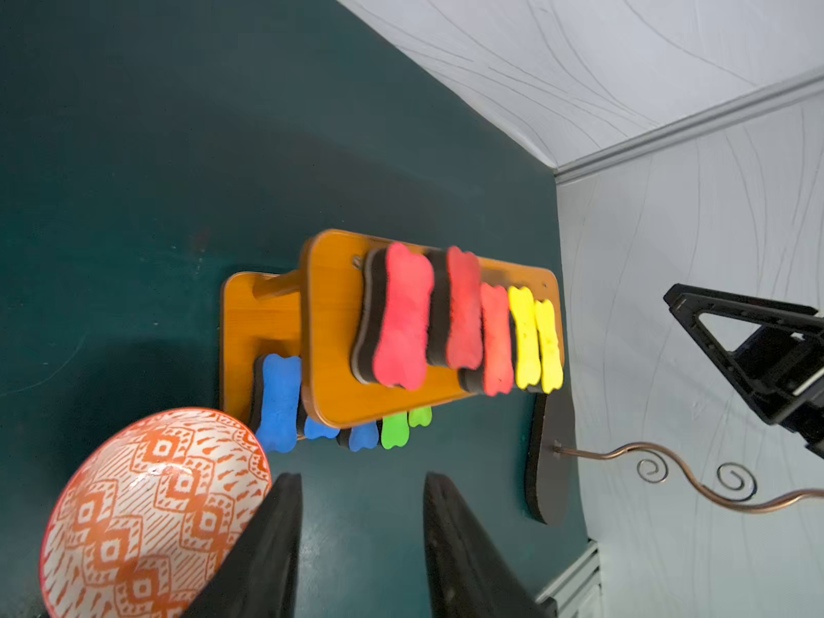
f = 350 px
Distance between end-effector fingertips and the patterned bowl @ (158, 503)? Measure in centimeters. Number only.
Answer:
20.6
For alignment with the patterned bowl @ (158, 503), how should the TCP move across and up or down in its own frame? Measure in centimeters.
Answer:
left by 13.6 / down by 12.9
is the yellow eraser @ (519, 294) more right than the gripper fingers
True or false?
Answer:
True
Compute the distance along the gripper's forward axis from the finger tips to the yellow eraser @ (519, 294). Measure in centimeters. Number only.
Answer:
17.3
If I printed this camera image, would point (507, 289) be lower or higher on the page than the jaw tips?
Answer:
Higher
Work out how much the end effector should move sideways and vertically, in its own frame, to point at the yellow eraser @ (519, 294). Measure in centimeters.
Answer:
right by 11.7 / down by 2.7
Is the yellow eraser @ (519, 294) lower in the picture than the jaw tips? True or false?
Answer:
False
